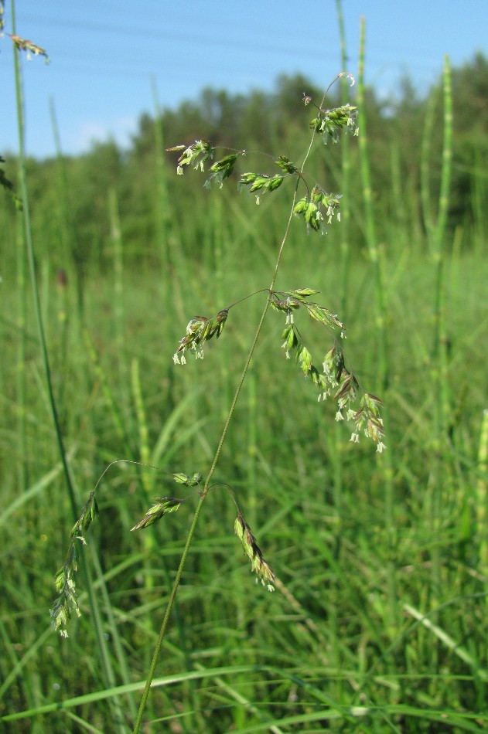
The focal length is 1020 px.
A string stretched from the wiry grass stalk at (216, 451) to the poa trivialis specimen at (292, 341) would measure 37 mm.
